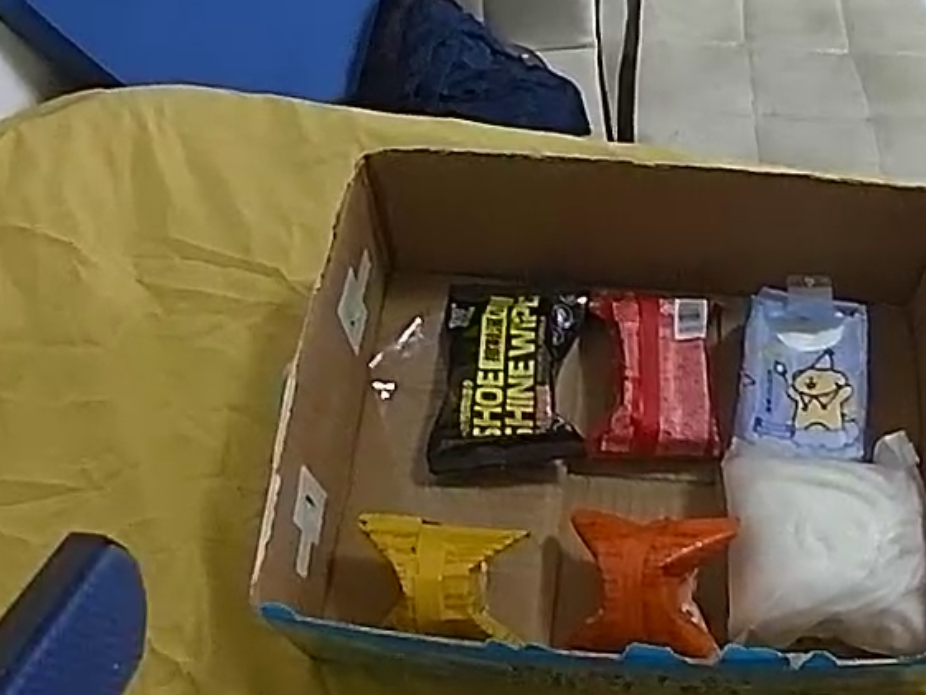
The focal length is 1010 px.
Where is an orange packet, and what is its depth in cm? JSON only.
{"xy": [649, 576], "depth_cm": 46.0}
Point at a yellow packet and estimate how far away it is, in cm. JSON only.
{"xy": [439, 572], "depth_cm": 46.3}
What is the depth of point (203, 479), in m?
0.540
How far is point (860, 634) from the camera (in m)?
0.456
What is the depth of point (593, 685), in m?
0.468
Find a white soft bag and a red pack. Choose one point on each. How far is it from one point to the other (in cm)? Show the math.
White soft bag: pixel (837, 550), depth ≈ 46.1 cm
Red pack: pixel (654, 375), depth ≈ 55.3 cm
Offset across the image ≈ 11.3 cm
Depth offset = 55.3 − 46.1 = 9.2 cm
Total distance = √(offset across the image² + depth offset²) = √(11.3² + 9.2²) = 14.6 cm
